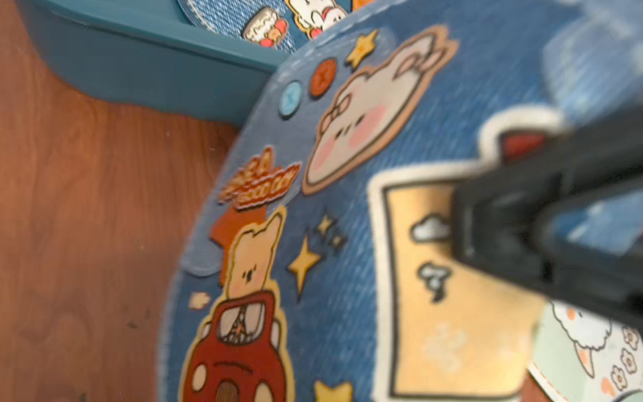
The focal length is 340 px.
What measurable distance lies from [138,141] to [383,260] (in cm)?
16.5

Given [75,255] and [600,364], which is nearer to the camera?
[75,255]

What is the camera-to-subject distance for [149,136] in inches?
7.32

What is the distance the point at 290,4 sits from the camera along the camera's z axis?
26.4 cm

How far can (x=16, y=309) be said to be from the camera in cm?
12.7

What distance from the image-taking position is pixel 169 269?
164 mm

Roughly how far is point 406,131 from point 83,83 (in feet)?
0.546

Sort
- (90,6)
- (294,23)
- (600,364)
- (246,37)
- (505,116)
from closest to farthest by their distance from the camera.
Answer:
(505,116), (90,6), (246,37), (294,23), (600,364)

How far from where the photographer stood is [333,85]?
11.0 cm

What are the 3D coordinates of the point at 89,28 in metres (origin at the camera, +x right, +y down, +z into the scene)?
(-0.092, -0.063, 0.132)

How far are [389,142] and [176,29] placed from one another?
0.106 metres

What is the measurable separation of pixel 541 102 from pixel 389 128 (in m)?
0.027

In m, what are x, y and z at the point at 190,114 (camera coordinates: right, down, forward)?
(-0.076, -0.046, 0.196)

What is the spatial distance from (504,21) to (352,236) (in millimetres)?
49

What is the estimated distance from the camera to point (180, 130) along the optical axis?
19.7cm

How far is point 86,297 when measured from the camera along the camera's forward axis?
142 mm

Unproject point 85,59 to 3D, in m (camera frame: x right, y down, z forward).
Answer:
(-0.106, -0.059, 0.148)

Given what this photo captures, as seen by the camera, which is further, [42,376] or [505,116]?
[42,376]

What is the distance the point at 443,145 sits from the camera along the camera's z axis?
0.073 m

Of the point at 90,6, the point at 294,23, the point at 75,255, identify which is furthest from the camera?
the point at 294,23

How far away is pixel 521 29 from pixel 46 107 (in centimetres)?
20.1

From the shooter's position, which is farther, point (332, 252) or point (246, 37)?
point (246, 37)

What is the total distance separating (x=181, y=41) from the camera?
138 millimetres
